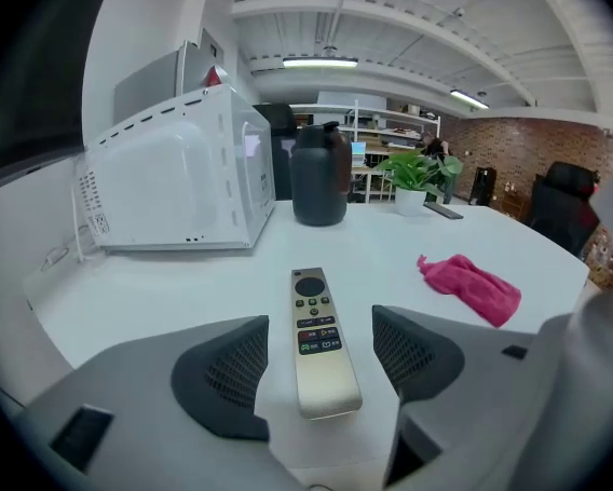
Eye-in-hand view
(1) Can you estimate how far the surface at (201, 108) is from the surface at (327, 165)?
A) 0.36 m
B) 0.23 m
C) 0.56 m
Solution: B
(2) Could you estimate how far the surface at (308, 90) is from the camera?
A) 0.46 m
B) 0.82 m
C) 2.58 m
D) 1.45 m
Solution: C
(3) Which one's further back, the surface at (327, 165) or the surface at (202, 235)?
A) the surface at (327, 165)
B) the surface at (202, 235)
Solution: A
